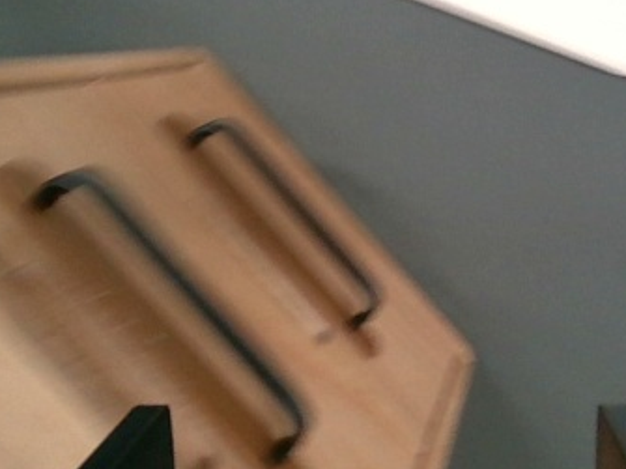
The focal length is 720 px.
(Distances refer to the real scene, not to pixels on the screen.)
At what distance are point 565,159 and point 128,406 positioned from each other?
1.216ft

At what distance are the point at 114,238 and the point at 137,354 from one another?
6.0 cm

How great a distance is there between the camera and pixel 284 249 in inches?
18.88

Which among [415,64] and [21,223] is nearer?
[21,223]

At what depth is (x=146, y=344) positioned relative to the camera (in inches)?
13.49

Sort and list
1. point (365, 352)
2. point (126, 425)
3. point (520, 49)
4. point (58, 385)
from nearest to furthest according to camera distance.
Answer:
point (126, 425)
point (58, 385)
point (365, 352)
point (520, 49)

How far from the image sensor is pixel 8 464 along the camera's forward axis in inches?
12.33

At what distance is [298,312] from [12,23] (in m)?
0.402

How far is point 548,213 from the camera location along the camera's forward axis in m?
0.554

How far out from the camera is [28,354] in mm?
302

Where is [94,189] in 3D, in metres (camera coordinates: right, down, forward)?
(-0.102, -0.022, 0.360)

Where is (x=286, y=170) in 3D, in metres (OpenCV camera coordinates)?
(-0.019, -0.050, 0.567)

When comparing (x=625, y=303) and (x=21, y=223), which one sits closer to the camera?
(x=21, y=223)

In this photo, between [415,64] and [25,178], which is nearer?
[25,178]

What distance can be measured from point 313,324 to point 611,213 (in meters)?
0.255

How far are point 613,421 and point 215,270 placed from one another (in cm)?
31.1

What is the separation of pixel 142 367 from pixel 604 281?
377 millimetres

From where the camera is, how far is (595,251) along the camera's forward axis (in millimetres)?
550

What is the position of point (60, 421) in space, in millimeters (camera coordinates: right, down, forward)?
(-97, 72, 305)

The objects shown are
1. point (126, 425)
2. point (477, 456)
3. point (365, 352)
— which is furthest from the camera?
point (477, 456)

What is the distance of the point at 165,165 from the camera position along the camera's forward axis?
1.458 ft

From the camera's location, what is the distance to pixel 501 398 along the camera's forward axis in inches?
24.20

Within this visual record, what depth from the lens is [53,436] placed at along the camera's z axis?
0.307 meters
